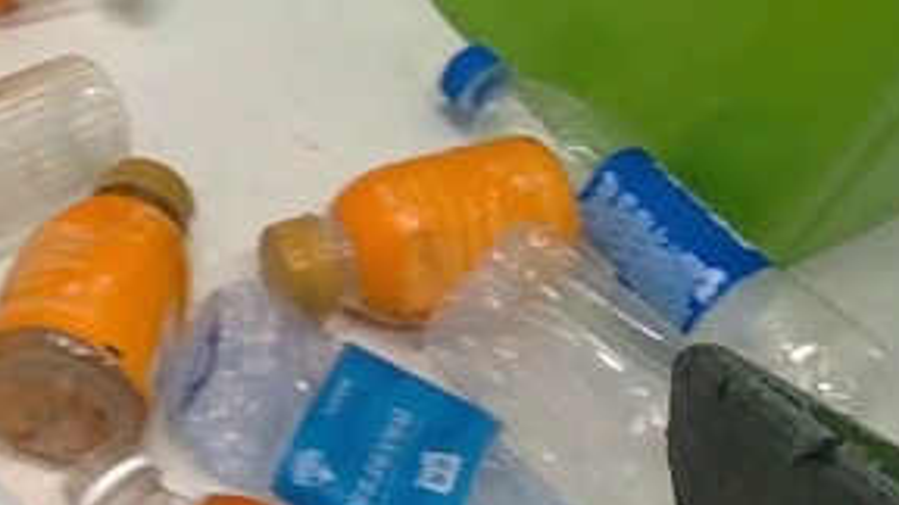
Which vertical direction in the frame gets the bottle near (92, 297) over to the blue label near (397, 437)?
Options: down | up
down
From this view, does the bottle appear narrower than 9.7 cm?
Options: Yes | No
Yes
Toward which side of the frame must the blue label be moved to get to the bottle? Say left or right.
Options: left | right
left
